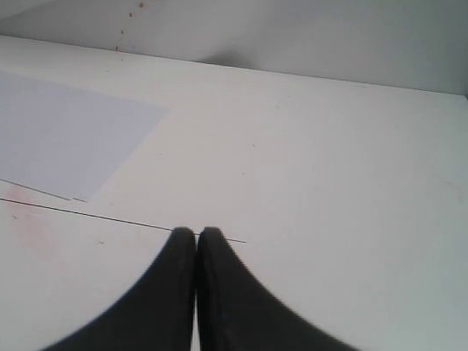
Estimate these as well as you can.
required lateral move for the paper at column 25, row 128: left
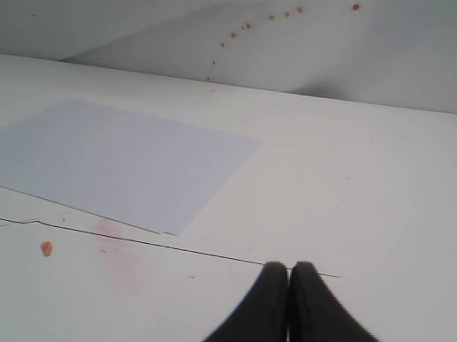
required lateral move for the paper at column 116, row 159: left
